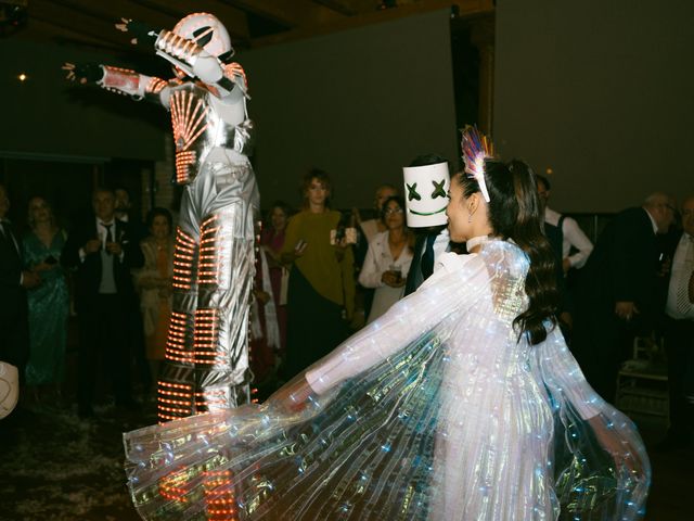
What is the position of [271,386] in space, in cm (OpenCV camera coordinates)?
(-55, 93, 542)

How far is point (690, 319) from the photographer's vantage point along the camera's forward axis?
4.25m

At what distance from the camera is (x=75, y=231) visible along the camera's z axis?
4824 millimetres

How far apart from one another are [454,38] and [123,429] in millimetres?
3801

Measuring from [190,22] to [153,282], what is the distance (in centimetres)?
261

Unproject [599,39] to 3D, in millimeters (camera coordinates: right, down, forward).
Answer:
(1720, -1505, 5020)

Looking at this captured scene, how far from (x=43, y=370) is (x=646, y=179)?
14.2 feet

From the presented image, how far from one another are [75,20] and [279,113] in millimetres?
2046

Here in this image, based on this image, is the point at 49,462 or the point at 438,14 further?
the point at 438,14

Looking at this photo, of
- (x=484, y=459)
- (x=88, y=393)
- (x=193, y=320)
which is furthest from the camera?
(x=88, y=393)

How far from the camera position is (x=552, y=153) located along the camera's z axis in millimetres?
5336

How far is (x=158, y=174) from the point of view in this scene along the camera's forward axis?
8.55m

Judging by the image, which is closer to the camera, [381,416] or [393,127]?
[381,416]

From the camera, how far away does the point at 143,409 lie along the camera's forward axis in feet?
15.9

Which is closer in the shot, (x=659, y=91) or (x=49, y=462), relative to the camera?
(x=49, y=462)

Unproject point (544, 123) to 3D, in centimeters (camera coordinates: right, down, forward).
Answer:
(144, -100, 535)

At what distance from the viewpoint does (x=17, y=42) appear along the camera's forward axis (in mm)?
6863

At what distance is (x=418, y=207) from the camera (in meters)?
2.86

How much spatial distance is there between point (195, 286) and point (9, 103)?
16.3 ft

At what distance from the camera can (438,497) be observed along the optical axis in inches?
72.3

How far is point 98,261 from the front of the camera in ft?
15.7

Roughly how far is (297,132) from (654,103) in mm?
3344

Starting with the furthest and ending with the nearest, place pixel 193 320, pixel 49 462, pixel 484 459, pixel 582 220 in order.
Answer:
pixel 582 220 > pixel 49 462 > pixel 193 320 > pixel 484 459
